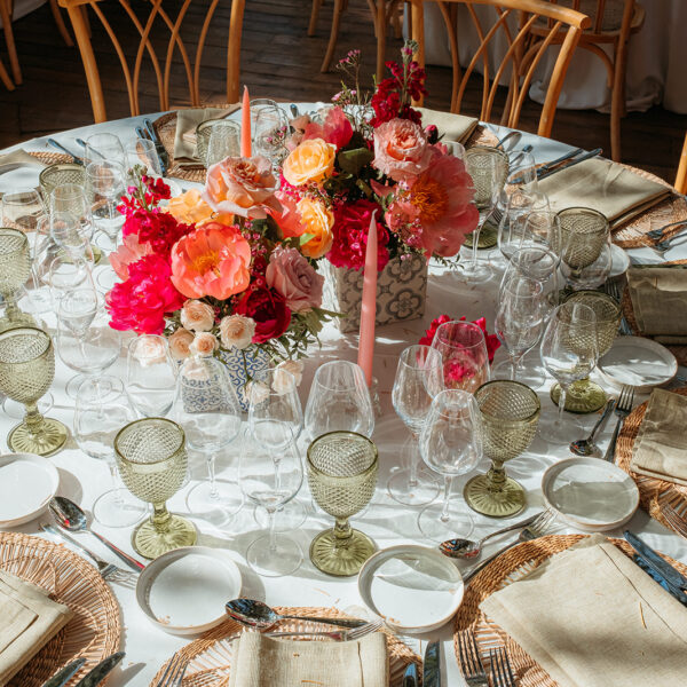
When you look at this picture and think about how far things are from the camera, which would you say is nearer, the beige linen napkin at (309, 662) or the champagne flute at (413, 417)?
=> The beige linen napkin.
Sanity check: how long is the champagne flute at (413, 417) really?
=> ~0.6 feet.
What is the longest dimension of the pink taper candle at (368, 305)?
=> ~0.7 feet.
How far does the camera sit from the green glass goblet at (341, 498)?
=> ~4.8 feet.
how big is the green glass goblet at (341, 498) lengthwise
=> ~0.5 feet.
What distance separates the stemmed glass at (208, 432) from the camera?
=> ~5.1 feet.
